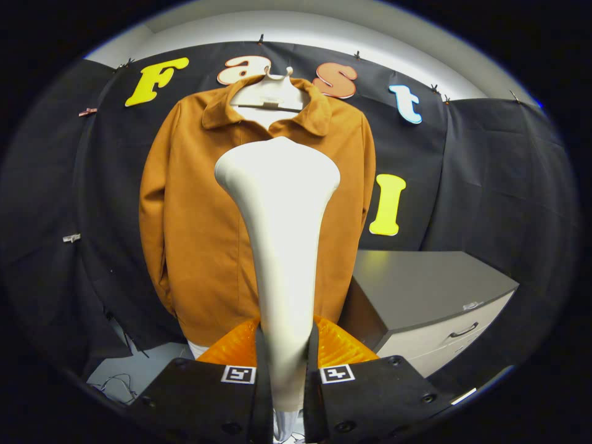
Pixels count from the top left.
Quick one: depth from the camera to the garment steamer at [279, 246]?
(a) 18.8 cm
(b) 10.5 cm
(b)
